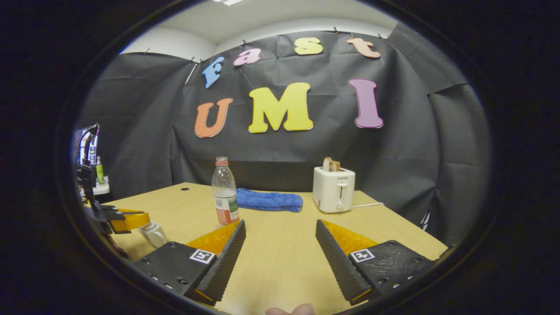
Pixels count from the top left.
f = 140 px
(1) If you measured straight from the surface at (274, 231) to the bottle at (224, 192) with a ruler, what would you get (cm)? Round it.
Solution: approx. 19 cm
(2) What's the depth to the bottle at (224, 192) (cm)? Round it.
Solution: approx. 31 cm
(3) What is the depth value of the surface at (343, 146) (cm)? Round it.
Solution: approx. 63 cm
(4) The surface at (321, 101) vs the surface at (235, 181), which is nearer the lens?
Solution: the surface at (321, 101)
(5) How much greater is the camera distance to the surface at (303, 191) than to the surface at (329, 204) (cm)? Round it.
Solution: approx. 29 cm
